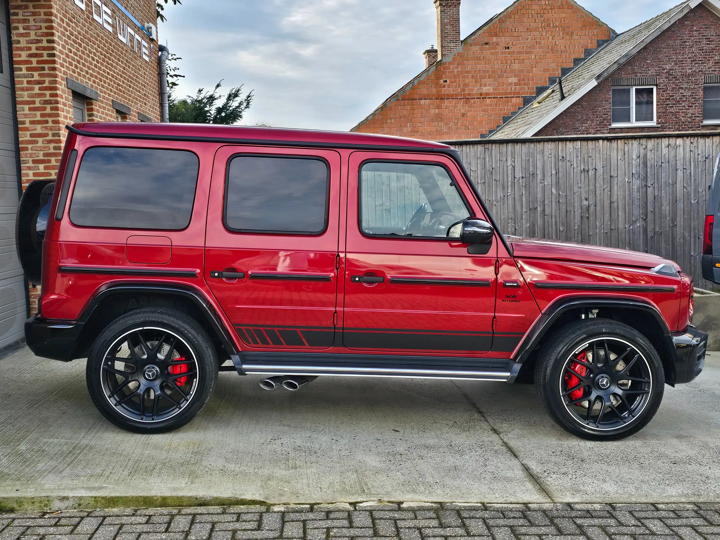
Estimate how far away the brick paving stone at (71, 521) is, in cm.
331.4
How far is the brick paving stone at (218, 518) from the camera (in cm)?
336.1
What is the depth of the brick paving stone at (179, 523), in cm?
329.1
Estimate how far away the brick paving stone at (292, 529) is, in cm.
324.8
